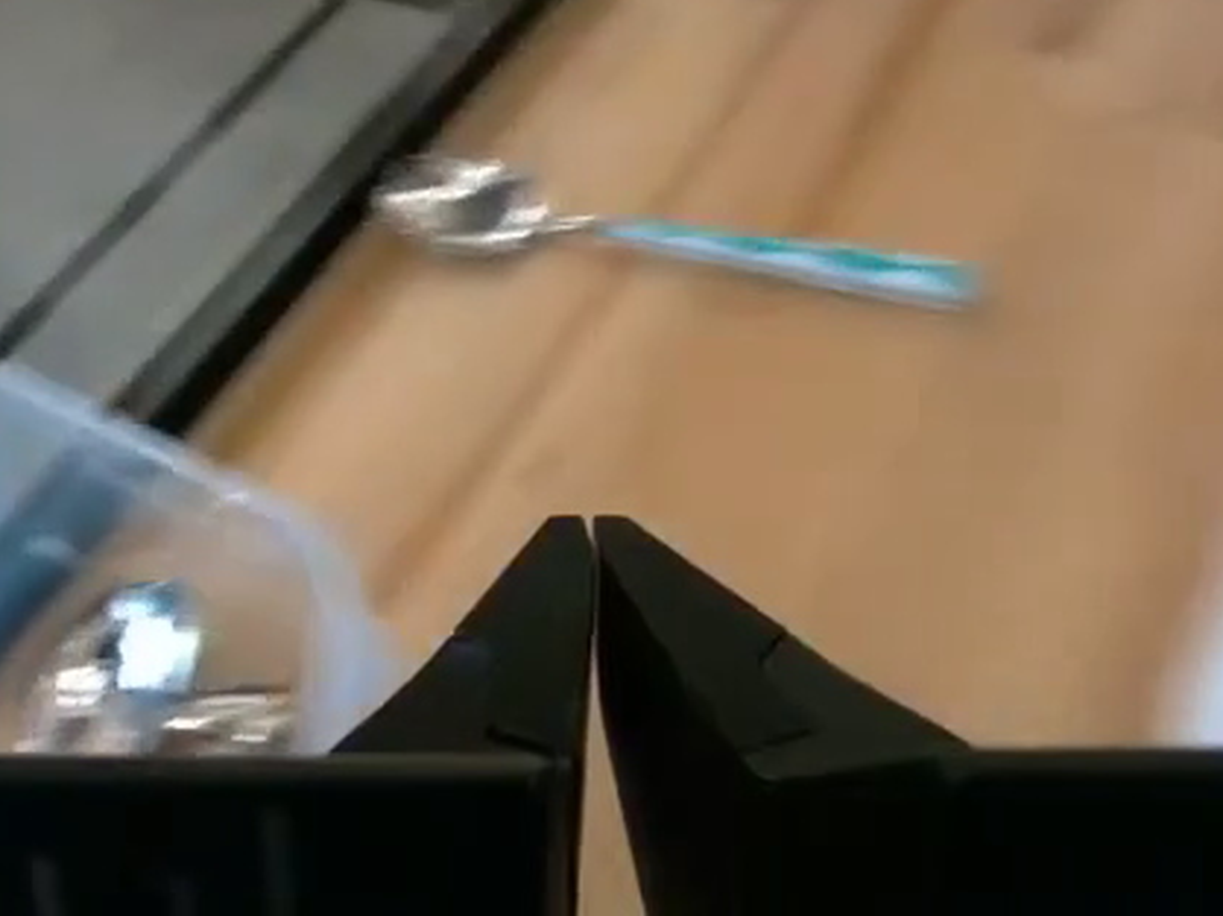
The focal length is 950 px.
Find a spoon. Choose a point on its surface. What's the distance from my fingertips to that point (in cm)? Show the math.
Where the fingertips would meet: pixel (594, 563), depth ~ 11.0 cm
Spoon: pixel (457, 203), depth ~ 30.3 cm
Ahead = object depth - fingertip depth = 30.3 - 11.0 = 19.3 cm
Right of the fingertips ~ -2.6 cm
Down from the fingertips ~ -8.1 cm
Distance = sqrt(ahead**2 + right**2 + down**2) = sqrt(19.3**2 + (-2.6)**2 + (-8.1)**2) = 21.1 cm
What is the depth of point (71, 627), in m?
0.267
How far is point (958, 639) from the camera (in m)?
0.210
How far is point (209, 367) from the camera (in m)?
0.299
